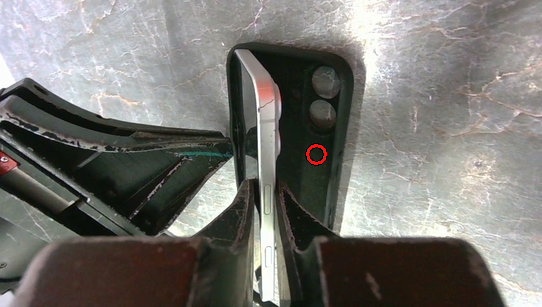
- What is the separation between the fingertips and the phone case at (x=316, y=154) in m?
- 0.037 m
